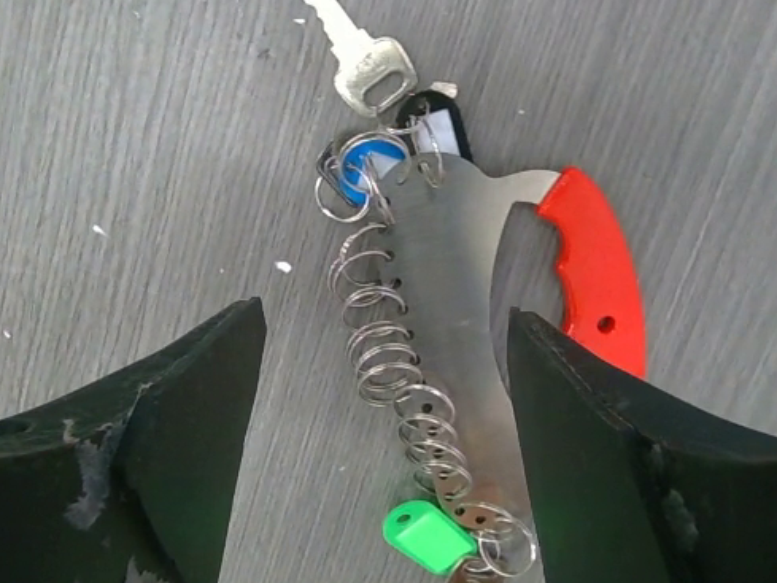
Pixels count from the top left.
Prompt: What is the current distance between the fingertips and the green key, in inches?
Response: approximately 4.8 in

